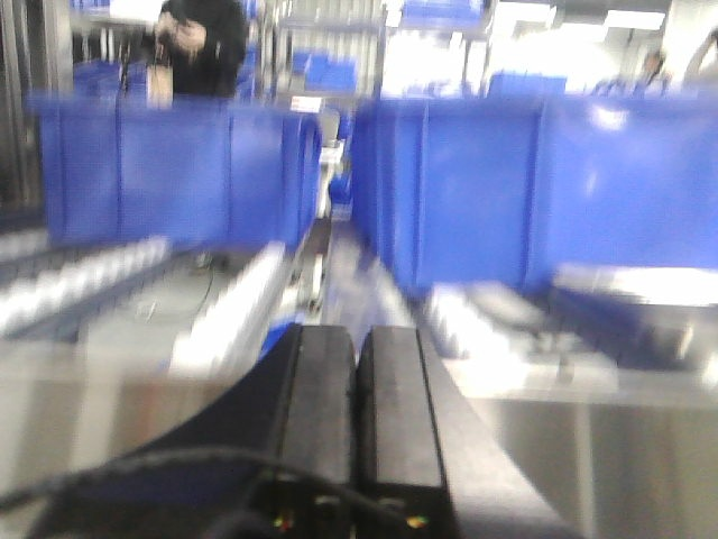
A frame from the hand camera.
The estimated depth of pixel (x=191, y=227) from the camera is 684 millimeters.
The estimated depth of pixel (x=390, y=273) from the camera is 526 millimeters.
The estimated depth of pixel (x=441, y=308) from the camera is 433 millimeters.
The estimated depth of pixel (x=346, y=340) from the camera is 104 millimeters.
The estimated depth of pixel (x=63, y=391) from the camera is 219 millimeters.
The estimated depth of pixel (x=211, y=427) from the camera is 76 millimeters.
